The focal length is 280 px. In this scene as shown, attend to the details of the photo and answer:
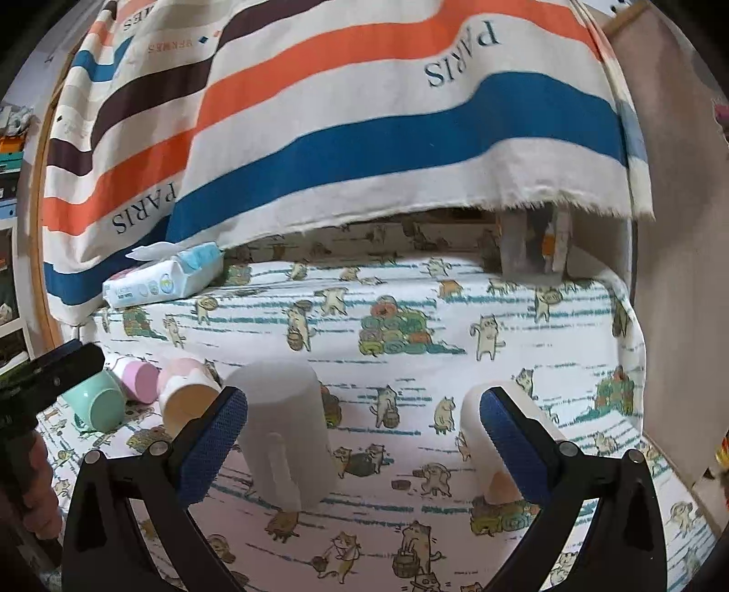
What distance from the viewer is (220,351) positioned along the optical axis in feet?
1.037

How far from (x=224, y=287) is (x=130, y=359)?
0.671 feet

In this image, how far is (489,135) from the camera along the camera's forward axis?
192mm

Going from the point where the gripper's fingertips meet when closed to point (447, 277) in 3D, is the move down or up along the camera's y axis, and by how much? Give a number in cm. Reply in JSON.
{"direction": "up", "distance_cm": 7.0}

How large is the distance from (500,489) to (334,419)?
202 mm

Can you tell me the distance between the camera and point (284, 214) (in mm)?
310

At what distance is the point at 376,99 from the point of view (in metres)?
0.240

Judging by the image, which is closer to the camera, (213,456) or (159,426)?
(213,456)

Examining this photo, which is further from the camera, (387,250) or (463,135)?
(387,250)

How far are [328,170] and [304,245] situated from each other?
0.564 feet

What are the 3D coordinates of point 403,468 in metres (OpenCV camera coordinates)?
(0.036, 0.150, 0.228)

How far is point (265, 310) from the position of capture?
0.293 meters

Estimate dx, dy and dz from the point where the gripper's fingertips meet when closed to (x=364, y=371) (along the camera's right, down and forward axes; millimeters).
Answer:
(-1, 33, 168)

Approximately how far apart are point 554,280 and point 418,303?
0.150 meters

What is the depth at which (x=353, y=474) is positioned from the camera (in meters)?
0.225

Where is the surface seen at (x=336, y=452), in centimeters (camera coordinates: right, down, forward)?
(-2.9, 14.8, 25.7)

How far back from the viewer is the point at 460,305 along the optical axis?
10.41 inches

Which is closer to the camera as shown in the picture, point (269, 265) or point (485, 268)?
point (485, 268)

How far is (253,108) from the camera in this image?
26.8cm

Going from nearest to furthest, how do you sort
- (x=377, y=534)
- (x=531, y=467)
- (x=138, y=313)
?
(x=531, y=467), (x=377, y=534), (x=138, y=313)

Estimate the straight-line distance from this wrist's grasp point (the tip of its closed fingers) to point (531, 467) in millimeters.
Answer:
84

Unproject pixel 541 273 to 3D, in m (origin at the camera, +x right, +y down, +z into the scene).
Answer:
(0.179, -0.034, 0.240)

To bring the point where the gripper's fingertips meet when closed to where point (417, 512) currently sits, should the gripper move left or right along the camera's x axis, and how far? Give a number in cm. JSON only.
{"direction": "right", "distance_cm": 4.1}

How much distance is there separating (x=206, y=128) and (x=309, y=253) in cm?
25.3

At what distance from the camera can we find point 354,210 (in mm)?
286

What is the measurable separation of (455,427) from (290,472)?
0.608 ft

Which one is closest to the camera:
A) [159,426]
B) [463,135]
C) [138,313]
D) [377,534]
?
[377,534]
